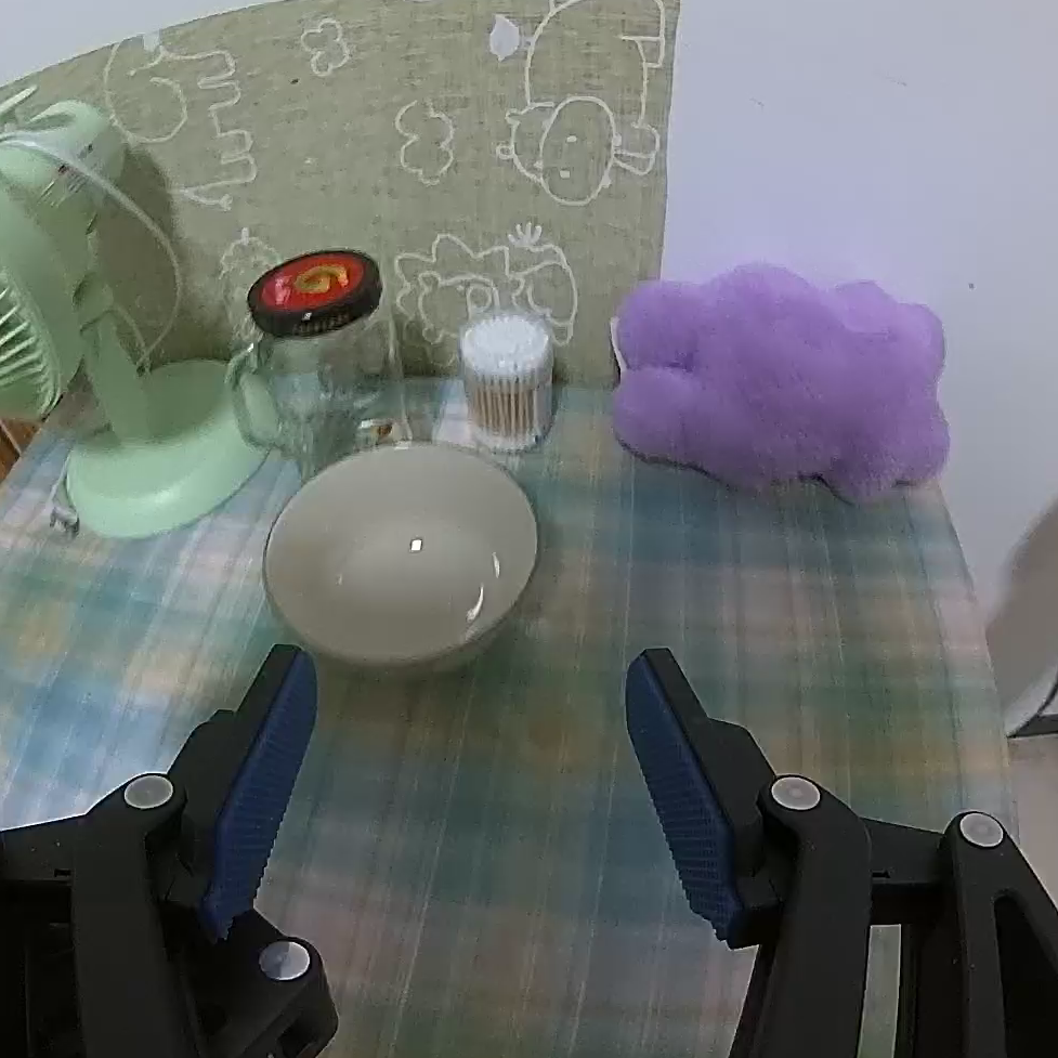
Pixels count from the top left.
### If this photo were mirrored left-to-right, would the purple plush then appear to the right of the black lid?
A. no B. yes
A. no

### If the purple plush were stacked directly on top of the black lid, which way would the purple plush have to shift sideways in the image: left or right?
A. right B. left
B. left

